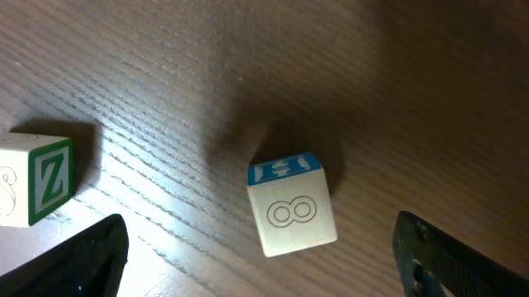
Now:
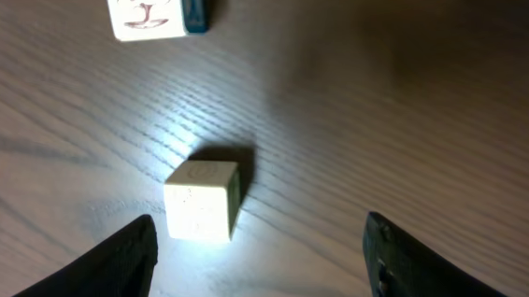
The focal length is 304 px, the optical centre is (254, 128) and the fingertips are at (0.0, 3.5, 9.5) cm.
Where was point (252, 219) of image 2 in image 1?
[86, 212]
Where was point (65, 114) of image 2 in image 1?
out of view
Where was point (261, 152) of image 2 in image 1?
[103, 129]
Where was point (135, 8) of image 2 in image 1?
out of view
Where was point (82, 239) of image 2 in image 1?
out of view
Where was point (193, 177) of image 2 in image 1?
out of view
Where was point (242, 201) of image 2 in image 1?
[75, 188]
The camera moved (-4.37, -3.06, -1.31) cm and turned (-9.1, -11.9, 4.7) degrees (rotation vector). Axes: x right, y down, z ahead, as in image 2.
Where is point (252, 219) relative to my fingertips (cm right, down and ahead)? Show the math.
Match in image 1: (86, 212)
Lens distortion: small
Corrected for the turn = (86, 212) rotated by (9.1, 11.9, -4.7) degrees = (169, 166)
Parallax in x = 169 - 252 = -83 px
Pixels from centre = 169 - 254 = -85 px
Depth = (focal length * move right - pixels from centre * move ahead) / parallax = (304 * (-4.37) - (-85) * (-1.31)) / (-83) = (-1328.48 - 111.35) / (-83) = -1439.83 / (-83) = 17.3 cm
Right of the camera = (x - centre x) * depth / focal length = (252 - 254) * 17.3 / 304 = -0.1 cm
Down from the camera = (y - centre y) * depth / focal length = (219 - 128) * 17.3 / 304 = 5.2 cm
Offset = (right, down, depth) - fingertips = (-0.1, 5.2, 17.3) - (0.0, 3.5, 9.5) = (-0.1, 1.7, 7.8) cm
Is that point where the fingertips would close? no
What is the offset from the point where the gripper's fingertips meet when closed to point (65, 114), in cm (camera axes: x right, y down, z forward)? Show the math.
Match in image 1: out of view, so can't triangulate
Depth ~ 17.0 cm
Right of the camera = (x - centre x) * depth / focal length = (65 - 254) * 17.0 / 304 = -10.6 cm
Down from the camera = (y - centre y) * depth / focal length = (114 - 128) * 17.0 / 304 = -0.8 cm
Offset = (right, down, depth) - fingertips = (-10.6, -0.8, 17.0) - (0.0, 3.5, 9.5) = (-10.6, -4.3, 7.5) cm
Is that point where the fingertips would close? no
